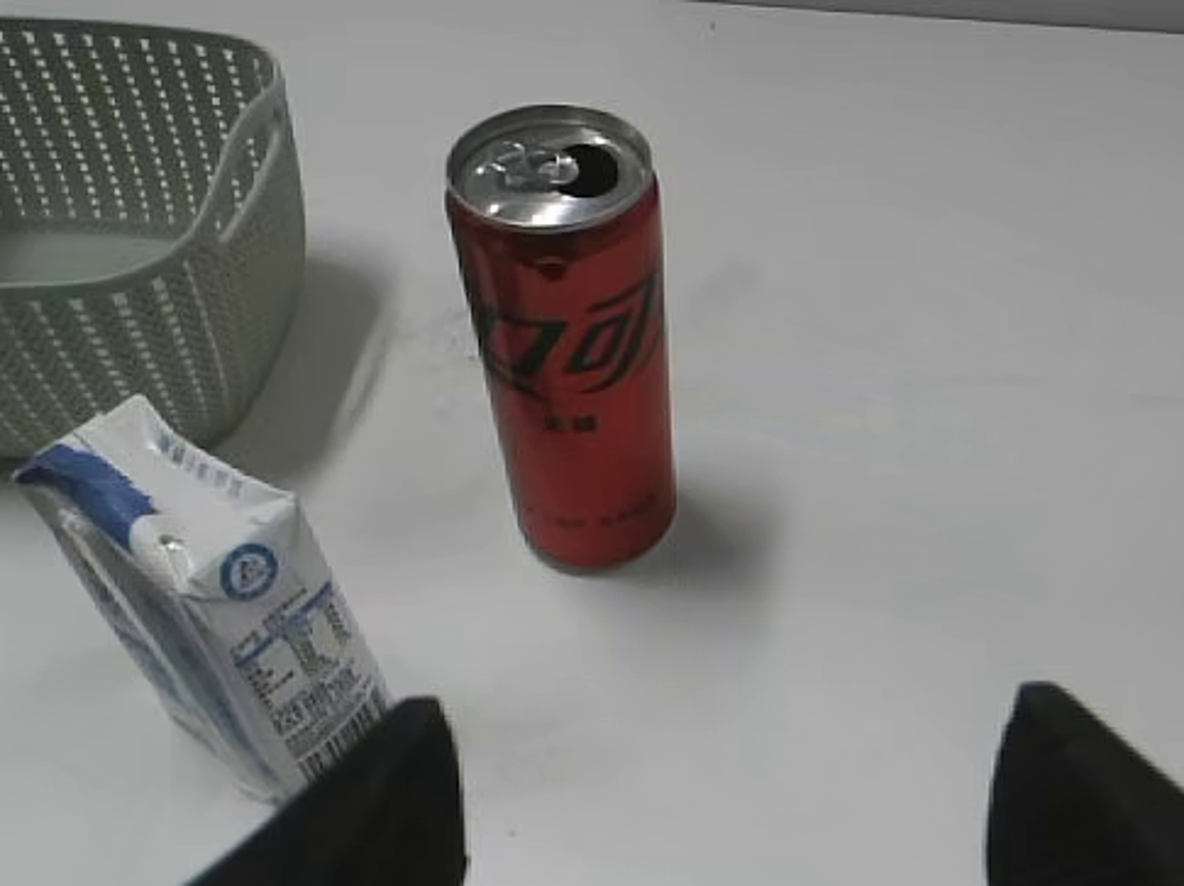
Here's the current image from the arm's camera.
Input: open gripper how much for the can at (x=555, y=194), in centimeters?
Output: 4.9cm
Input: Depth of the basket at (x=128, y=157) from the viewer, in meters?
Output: 0.487m
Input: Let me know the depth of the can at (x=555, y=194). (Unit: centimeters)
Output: 29.4cm
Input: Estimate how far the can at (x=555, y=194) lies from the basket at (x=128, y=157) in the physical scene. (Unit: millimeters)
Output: 288mm
